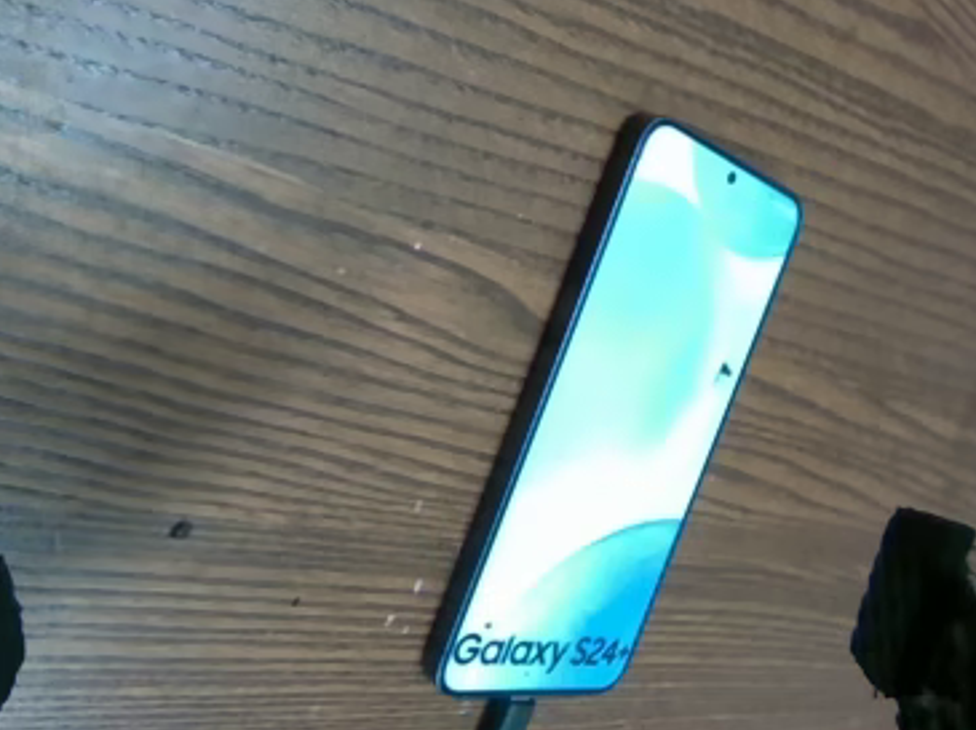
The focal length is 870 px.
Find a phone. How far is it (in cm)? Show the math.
Location: (691, 231)
Edge pixels: (517, 694), (720, 151)
Apparent size = sqrt((720 - 517)^2 + (694 - 151)^2) = 580 px
True size ≈ 15.6 cm
Distance from the camera = focal length * true size / apparent size = 870 * 15.6 / 580 = 23.4 cm
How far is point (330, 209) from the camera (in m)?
0.178
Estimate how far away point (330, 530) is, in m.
0.198
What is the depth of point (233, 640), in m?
0.191
